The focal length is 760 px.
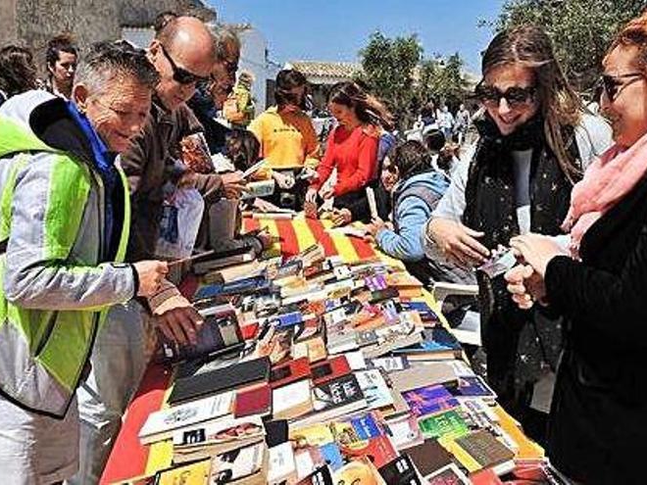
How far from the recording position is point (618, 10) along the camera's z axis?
16.2m

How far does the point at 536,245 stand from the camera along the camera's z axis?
154cm

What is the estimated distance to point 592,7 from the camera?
16.5 metres

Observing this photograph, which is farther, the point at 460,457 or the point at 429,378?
the point at 429,378

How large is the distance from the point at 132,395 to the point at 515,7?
1870 centimetres

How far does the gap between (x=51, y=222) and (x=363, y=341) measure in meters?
0.90

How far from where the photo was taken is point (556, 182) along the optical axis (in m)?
2.04

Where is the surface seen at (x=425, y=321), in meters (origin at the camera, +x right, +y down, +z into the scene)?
(0.32, 0.25, 2.37)

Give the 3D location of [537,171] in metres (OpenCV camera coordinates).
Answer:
(0.59, -0.19, 2.06)

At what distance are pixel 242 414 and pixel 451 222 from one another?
0.84 meters

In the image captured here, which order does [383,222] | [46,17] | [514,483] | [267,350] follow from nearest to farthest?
[514,483], [267,350], [383,222], [46,17]

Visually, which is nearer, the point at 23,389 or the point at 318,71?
the point at 23,389

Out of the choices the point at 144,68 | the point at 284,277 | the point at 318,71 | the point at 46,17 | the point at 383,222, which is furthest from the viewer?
the point at 318,71

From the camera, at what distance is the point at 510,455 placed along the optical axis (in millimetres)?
1549

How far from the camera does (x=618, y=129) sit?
1431 millimetres

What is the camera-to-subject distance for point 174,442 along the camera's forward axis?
161cm

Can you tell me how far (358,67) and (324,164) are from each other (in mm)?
34221

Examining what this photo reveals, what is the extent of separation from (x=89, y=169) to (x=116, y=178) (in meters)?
0.16

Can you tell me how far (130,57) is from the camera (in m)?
1.77

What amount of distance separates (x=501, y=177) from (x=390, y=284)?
83cm

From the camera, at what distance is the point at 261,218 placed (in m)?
4.60

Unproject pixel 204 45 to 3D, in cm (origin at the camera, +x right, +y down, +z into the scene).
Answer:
(-40, -66, 255)

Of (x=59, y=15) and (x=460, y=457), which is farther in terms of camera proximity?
(x=59, y=15)
